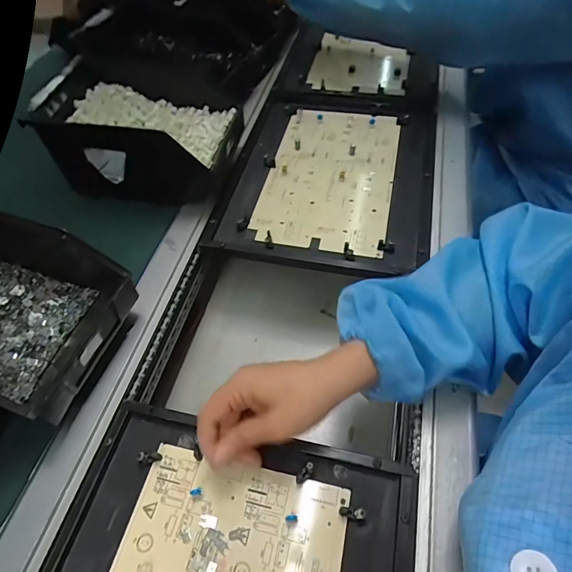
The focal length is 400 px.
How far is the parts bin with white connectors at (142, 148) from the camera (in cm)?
54.8
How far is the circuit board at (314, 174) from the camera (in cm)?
58.0
